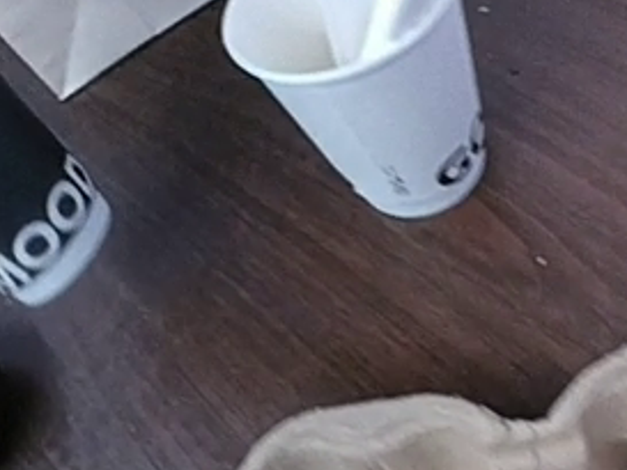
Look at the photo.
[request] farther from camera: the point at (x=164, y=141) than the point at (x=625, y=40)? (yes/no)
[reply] yes
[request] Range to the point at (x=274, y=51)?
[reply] 11.7 inches
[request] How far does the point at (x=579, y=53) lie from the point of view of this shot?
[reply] 14.0 inches
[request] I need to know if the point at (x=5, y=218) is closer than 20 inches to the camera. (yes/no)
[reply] yes
